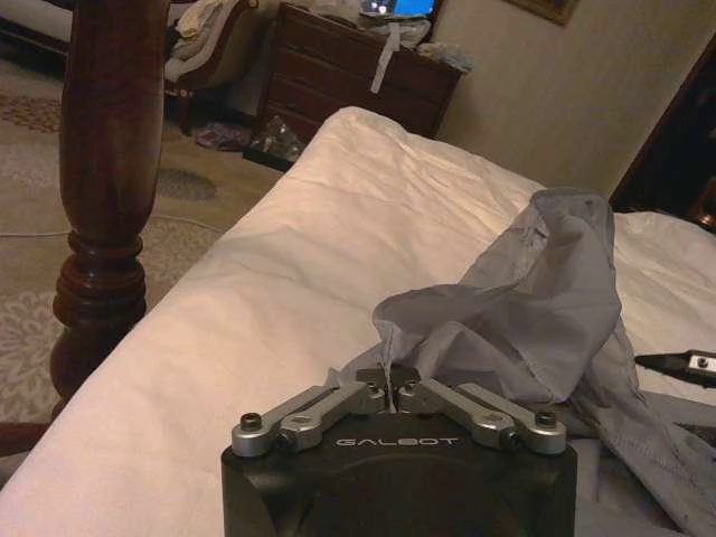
camera range to pixel <556, 78>	321 cm.
depth at pixel <364, 133>	118 cm.
pixel <602, 113> / pixel <468, 243> distance	337 cm.
